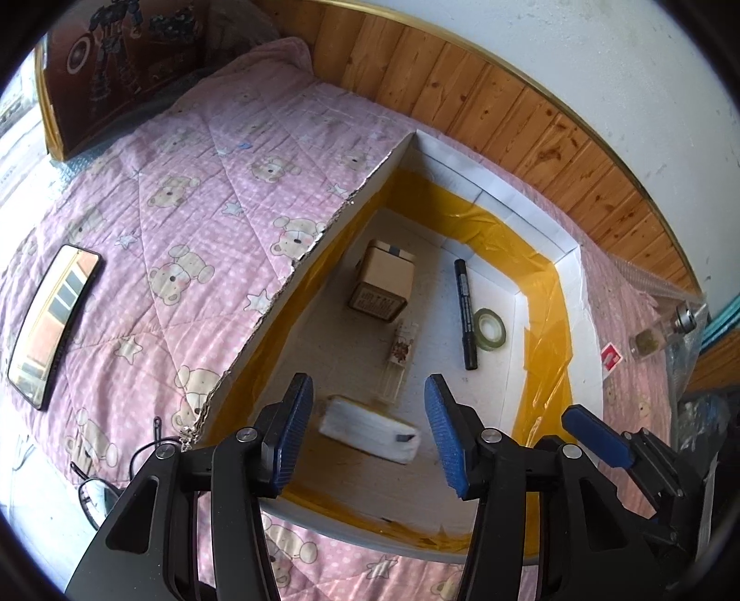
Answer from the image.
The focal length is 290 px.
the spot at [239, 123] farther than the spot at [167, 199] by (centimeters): 10
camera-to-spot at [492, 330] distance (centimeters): 30
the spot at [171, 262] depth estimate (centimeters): 23
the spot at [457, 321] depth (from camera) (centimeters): 29
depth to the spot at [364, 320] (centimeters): 26
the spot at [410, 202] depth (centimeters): 30
